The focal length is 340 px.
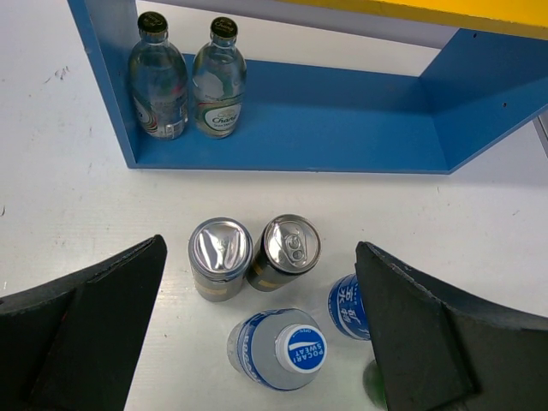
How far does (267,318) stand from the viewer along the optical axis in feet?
0.844

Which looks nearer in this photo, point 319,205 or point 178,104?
point 178,104

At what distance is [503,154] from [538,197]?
97mm

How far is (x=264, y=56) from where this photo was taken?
1.868ft

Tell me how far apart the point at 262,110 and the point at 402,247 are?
0.297 meters

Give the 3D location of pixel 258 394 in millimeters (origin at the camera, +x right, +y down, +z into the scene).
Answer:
(-17, 214, 382)

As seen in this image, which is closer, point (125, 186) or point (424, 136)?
point (125, 186)

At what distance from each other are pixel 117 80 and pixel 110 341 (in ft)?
0.981

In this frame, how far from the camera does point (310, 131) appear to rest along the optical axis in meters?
0.524

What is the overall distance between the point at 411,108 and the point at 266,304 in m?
0.427

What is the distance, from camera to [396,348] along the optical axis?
4.02 inches

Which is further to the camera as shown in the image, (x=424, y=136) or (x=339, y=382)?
(x=424, y=136)

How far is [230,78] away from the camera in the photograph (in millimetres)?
380

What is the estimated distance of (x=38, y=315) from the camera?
0.070 m

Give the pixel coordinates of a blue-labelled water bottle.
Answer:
(288, 347)

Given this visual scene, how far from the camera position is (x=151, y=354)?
373 millimetres

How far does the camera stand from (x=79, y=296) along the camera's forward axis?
85 mm

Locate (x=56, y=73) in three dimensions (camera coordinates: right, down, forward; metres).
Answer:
(-0.310, -0.193, 0.474)
